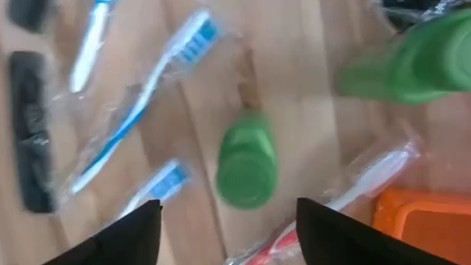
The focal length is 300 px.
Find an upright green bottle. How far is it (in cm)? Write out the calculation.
Location: (246, 164)
Edge pixels: (219, 159), (276, 159)
Span in the image = 276 - 219 = 57 px
Actual span ~ 2.1 cm
Depth = focal length * actual span / span in the image = 300 * 2.1 / 57 = 11.1 cm
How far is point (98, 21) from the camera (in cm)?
19.1
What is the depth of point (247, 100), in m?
0.194
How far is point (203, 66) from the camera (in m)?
0.193
